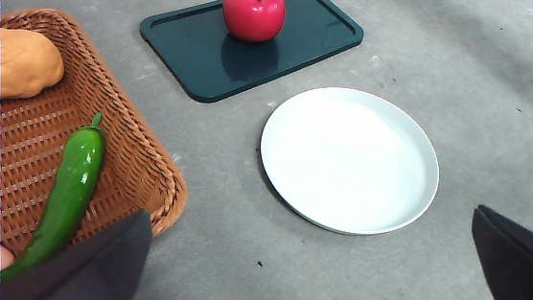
Forward distance along the gripper's pointing direction, fingertips to the tomato? Tell me briefly.
Estimated 43.1 cm.

How far must the end effector travel sideways and vertically to aim directly at the egg? Tell me briefly.
That's 21.3 cm to the left and 12.7 cm down.

In this image, how far are the gripper's fingertips from the green pepper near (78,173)? Tell me briefly.
Around 30.3 cm to the green pepper.

To line the tool tip up with the tomato, do you move up or down in the image? Tell me briefly.
It's up.

Is the gap between the fingertips and the wicker basket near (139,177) smaller than 40 cm? Yes or no?
yes

Does the tomato lie left or right of the jaws? Tell me briefly.
Left, no doubt.

How far does the arm still need to advance before the fingertips are even with the egg? Tell me briefly.
Estimated 14.2 cm.

